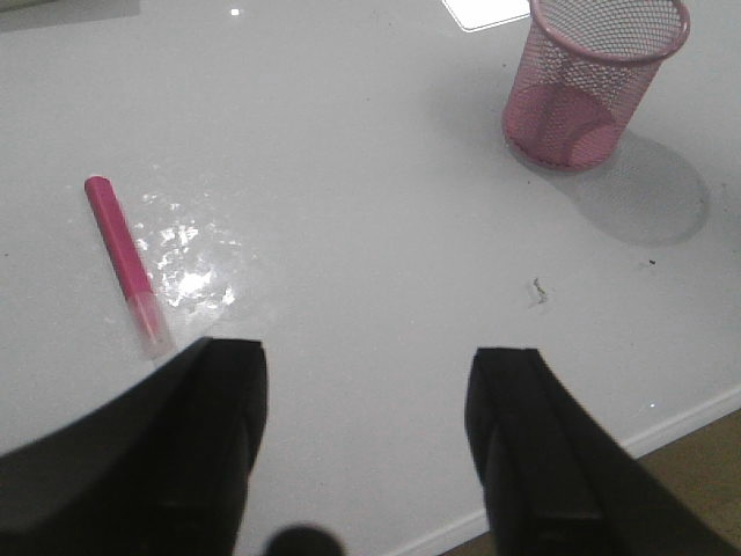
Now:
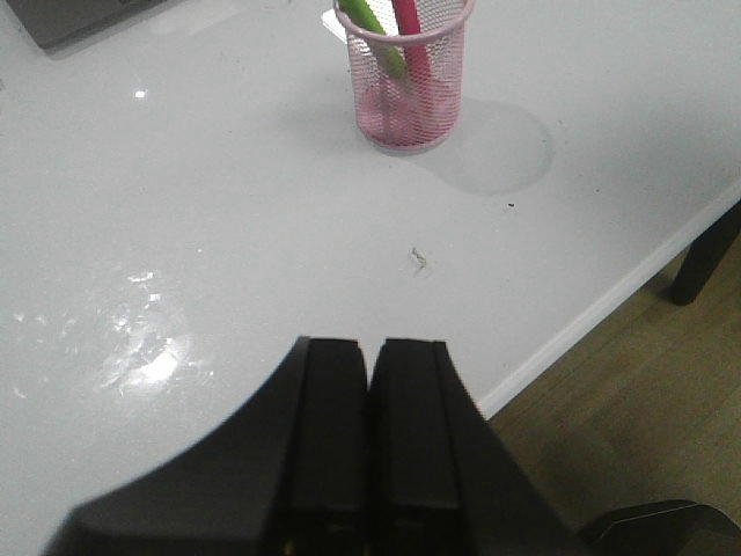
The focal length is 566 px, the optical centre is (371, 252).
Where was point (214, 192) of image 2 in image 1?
[336, 157]
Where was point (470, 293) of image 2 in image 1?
[587, 346]
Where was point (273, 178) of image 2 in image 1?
[400, 160]
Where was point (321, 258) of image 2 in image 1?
[433, 260]
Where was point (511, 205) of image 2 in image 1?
[651, 262]
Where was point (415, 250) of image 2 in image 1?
[537, 281]
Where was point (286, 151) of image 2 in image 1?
[419, 133]
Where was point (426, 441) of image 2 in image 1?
on the gripper
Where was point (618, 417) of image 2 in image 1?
hidden
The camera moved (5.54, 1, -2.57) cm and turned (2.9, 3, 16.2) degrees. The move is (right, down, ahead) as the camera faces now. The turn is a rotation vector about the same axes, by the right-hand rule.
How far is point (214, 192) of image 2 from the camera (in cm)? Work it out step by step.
Match in image 1: (336, 157)
Lens distortion: small
Corrected for the turn = (336, 157) rotated by (-2.9, -3, -16.2) degrees = (286, 203)
Shift in x = 286 − 214 = 72 px
Pixels from centre = 286 − 371 = -85 px
Depth = (focal length × move right − pixels from centre × move ahead) ÷ shift = (566 × 5.54 − (-85) × (-2.57)) ÷ 72 = (3135.64 − 218.45) ÷ 72 = 2917.19 ÷ 72 = 40.5 cm
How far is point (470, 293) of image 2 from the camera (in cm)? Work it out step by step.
Match in image 1: (587, 346)
Lens distortion: small
Corrected for the turn = (587, 346) rotated by (-2.9, -3, -16.2) degrees = (577, 314)
Shift in x = 577 − 470 = 107 px
Pixels from centre = 577 − 371 = 206 px
Depth = (focal length × move right − pixels from centre × move ahead) ÷ shift = (566 × 5.54 − 206 × (-2.57)) ÷ 107 = (3135.64 − (-529.42)) ÷ 107 = 3665.06 ÷ 107 = 34.3 cm
